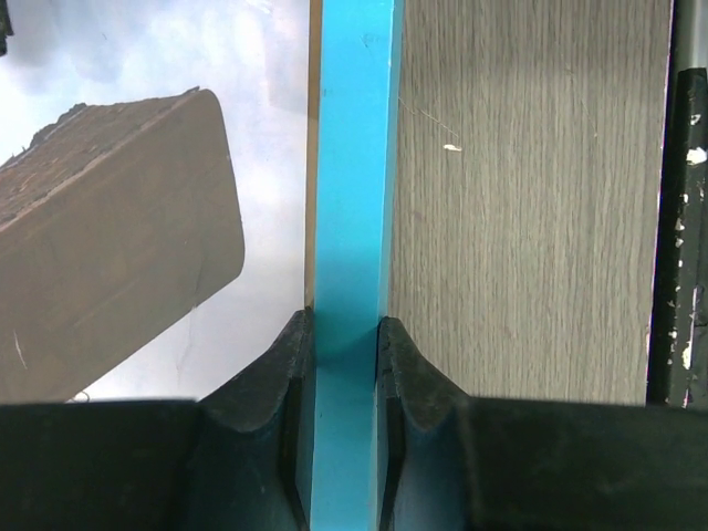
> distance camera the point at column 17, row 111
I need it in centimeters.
23.0 cm.
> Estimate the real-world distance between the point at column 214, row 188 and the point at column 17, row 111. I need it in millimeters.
Approximately 103 mm.
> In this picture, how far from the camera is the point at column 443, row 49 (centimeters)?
Maybe 21.5 cm.
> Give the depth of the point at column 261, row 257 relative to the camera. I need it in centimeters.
It's 23.4 cm away.
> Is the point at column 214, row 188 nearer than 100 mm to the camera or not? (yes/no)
No.
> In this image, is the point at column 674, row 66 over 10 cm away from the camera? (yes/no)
Yes.
